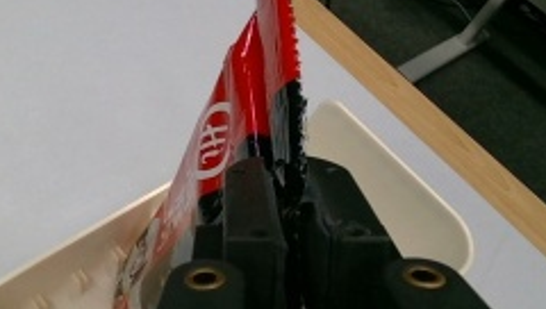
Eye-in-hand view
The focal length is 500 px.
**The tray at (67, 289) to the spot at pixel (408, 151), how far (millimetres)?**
296 millimetres

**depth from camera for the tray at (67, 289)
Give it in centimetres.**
26.8 centimetres

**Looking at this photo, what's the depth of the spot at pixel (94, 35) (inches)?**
15.5 inches

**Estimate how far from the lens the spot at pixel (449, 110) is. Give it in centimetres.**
156.9 centimetres

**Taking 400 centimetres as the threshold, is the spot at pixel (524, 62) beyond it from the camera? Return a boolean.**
false

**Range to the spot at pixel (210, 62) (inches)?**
16.5 inches

